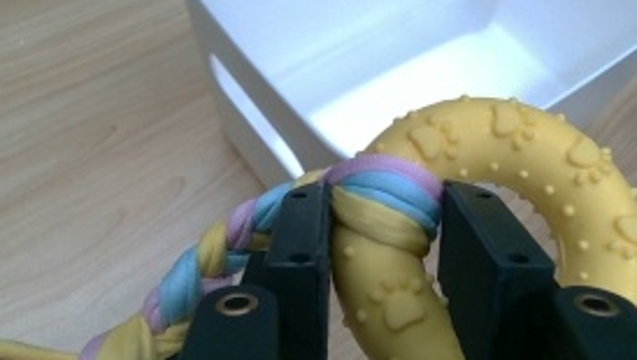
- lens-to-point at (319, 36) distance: 373 mm
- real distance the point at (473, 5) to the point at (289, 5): 171 mm
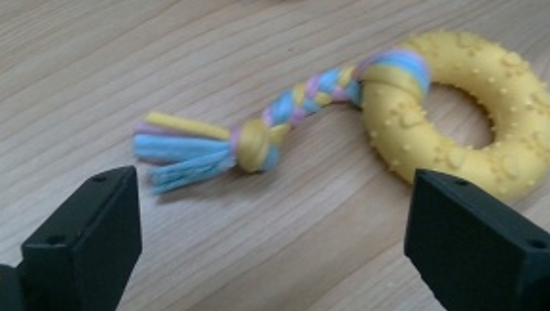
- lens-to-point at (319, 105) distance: 163 mm
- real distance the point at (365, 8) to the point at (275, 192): 103 mm
